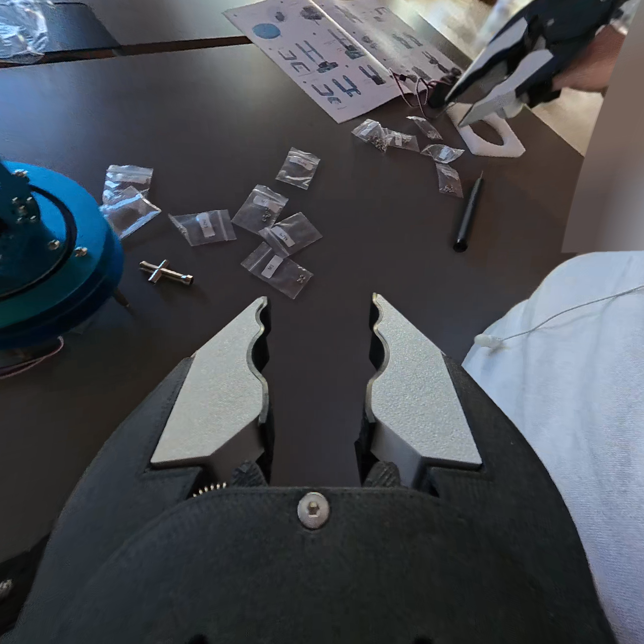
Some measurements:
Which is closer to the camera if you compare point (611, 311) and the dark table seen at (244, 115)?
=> point (611, 311)
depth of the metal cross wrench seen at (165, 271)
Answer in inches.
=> 9.6 inches
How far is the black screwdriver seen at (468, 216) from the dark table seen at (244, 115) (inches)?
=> 13.2 inches
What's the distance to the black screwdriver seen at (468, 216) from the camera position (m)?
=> 0.377 meters
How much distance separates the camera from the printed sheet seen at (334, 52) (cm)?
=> 46.3 centimeters
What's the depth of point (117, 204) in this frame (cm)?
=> 26.0 centimeters
